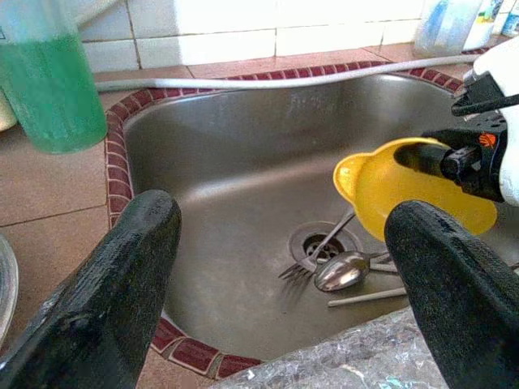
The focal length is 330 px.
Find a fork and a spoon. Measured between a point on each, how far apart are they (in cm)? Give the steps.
Fork: at (303, 267), depth ≈ 37.0 cm
Spoon: at (346, 269), depth ≈ 36.2 cm
Difference in the image plane ≈ 4.7 cm
Depth difference = 37.0 - 36.2 = 0.8 cm
Straight-line distance = sqrt(difference in the image plane^2 + depth difference^2) = sqrt(4.7^2 + 0.8^2) = 4.8 cm
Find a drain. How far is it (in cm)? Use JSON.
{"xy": [303, 242], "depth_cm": 39.9}
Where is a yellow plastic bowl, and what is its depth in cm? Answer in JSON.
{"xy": [370, 180], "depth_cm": 31.9}
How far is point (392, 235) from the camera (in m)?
0.10
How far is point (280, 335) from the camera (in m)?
0.31
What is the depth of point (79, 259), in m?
0.18
